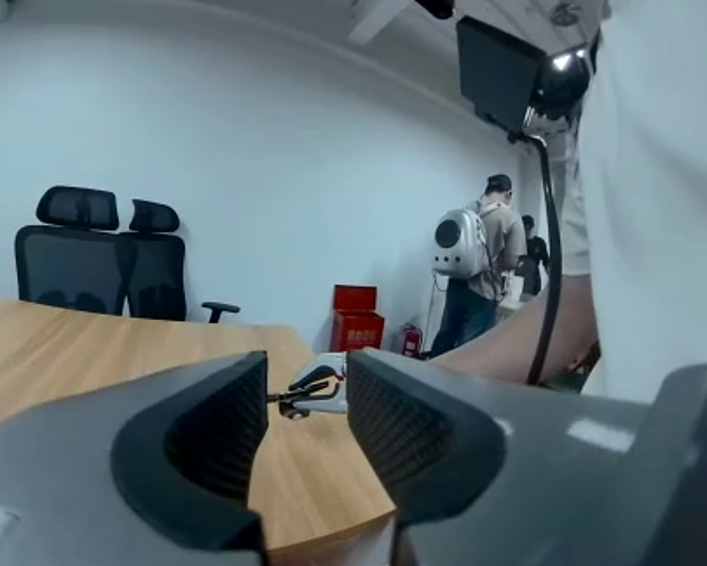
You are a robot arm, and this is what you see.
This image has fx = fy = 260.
Input: Where in the image can you see the distant clip?
Output: x=309, y=388
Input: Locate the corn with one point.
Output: No corn in this image
Input: Estimate, in the real 3D scene, the distance from the surface at x=334, y=245 to the surface at x=350, y=282.
Output: 272 millimeters
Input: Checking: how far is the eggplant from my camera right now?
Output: No eggplant visible
